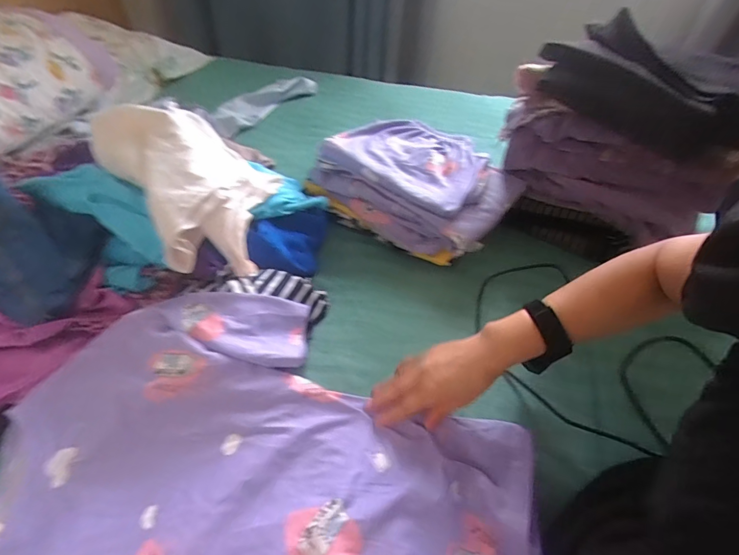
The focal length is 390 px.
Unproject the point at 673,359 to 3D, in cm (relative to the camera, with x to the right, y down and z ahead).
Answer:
(43.2, 11.7, 55.2)

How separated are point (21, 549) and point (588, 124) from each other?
2.883 ft

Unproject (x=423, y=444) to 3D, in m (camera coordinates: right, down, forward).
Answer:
(0.064, 0.197, 0.458)

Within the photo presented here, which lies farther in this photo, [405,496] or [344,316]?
[344,316]

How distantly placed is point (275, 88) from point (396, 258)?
0.68m

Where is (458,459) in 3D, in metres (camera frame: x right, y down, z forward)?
(0.103, 0.210, 0.448)

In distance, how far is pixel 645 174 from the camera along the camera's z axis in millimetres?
595

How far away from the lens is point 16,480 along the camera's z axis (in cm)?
40.0

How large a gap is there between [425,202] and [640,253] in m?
0.30

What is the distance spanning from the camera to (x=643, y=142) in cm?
58.0

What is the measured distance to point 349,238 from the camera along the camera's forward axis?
0.70m

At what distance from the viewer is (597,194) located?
651mm

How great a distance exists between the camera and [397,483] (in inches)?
16.74

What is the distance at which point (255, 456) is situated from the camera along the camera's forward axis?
0.43 metres

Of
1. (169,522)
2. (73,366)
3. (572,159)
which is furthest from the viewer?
(572,159)

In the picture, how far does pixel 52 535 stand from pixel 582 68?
2.808 ft

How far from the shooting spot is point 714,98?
20.53 inches

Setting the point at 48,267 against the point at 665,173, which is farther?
the point at 665,173

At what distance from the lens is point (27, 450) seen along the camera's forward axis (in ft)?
1.36

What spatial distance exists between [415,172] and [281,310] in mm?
332

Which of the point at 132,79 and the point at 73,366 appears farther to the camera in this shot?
the point at 132,79

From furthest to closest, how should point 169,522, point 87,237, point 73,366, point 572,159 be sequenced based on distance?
point 572,159, point 87,237, point 73,366, point 169,522

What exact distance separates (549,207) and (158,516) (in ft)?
2.37
